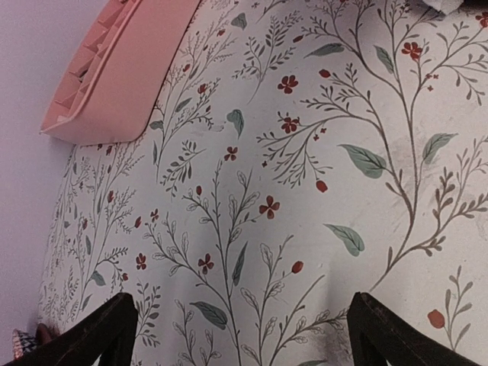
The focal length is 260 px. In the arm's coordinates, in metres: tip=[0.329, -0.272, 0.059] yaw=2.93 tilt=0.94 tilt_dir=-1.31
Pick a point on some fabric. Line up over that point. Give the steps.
Fabric: pixel (303, 171)
Spot straight below the gripper: (294, 297)
Offset right in the image: about 0.011 m
Offset up in the image: about 0.075 m
Image right, in the arm's axes = (cos(yaw), sin(yaw)) = (cos(2.93), sin(2.93)) = (-0.978, 0.210)
Image up, in the arm's axes = (-sin(yaw), cos(yaw)) = (-0.210, -0.978)
Move = offset right * image right + offset up * image up = 0.011 * (-0.978, 0.210) + 0.075 * (-0.210, -0.978) = (-0.027, -0.071) m
Target = tip + move = (0.329, -0.272) + (-0.027, -0.071) = (0.302, -0.343) m
Length of the move = sqrt((-0.027)^2 + (-0.071)^2) = 0.076 m
Lined up to begin with (within 0.02 m)? 0.076 >= 0.02, so no
